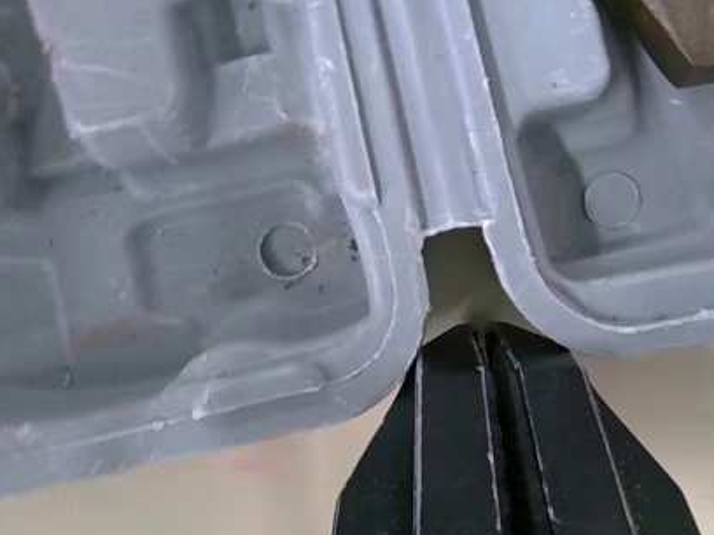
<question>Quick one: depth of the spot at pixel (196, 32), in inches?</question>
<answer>3.8 inches</answer>
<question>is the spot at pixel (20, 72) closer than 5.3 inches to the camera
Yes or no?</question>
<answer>yes</answer>
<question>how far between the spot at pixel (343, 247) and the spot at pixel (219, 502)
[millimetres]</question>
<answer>44 millimetres</answer>
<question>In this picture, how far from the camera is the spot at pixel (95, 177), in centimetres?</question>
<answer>10.2 centimetres</answer>
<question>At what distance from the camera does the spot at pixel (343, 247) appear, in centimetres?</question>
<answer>9.6 centimetres</answer>
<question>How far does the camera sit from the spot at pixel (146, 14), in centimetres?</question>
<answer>9.5 centimetres</answer>
